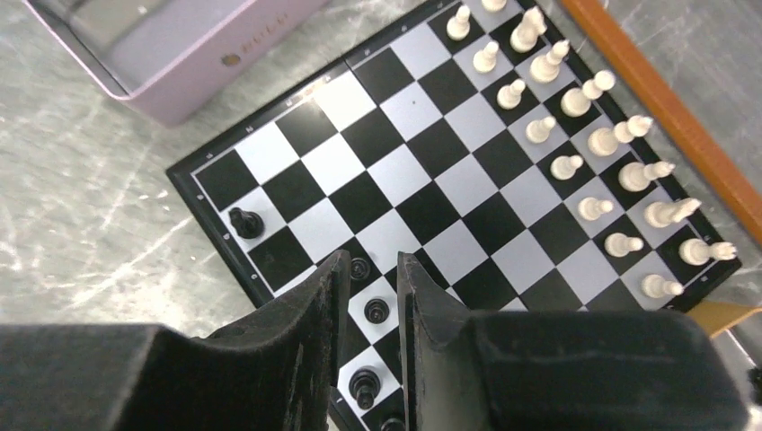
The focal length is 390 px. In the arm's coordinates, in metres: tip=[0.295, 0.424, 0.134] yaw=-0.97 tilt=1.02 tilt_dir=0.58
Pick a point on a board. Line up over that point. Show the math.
Board: at (382, 165)
Where the gripper would land: (374, 266)
Offset right in the picture ≈ 0.005 m
Offset up in the picture ≈ 0.067 m
Picture right, in the arm's axes = (cos(yaw), sin(yaw)) = (cos(-0.97), sin(-0.97)) = (0.565, -0.825)
Picture up, in the arm's axes = (-sin(yaw), cos(yaw)) = (0.825, 0.565)
Move = offset right × picture right + offset up × picture up = 0.005 × (0.565, -0.825) + 0.067 × (0.825, 0.565) = (0.058, 0.034) m
New position = tip + move = (0.295, 0.424) + (0.058, 0.034) = (0.353, 0.458) m
Length of the move = √(0.058² + 0.034²) = 0.067 m
Lined up already (within 0.02 m)? 0.067 ≥ 0.02, so no
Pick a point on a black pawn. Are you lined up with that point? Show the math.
Black pawn: at (247, 224)
Where the gripper would land: (374, 266)
Offset right in the picture ≈ -0.078 m
Offset up in the picture ≈ 0.026 m
Picture right, in the arm's axes = (cos(yaw), sin(yaw)) = (cos(-0.97), sin(-0.97)) = (0.565, -0.825)
Picture up, in the arm's axes = (-sin(yaw), cos(yaw)) = (0.825, 0.565)
Move = offset right × picture right + offset up × picture up = -0.078 × (0.565, -0.825) + 0.026 × (0.825, 0.565) = (-0.023, 0.079) m
New position = tip + move = (0.295, 0.424) + (-0.023, 0.079) = (0.272, 0.503) m
Length of the move = √((-0.023)² + 0.079²) = 0.082 m
Lined up (within 0.02 m)? 0.082 ≥ 0.02, so no
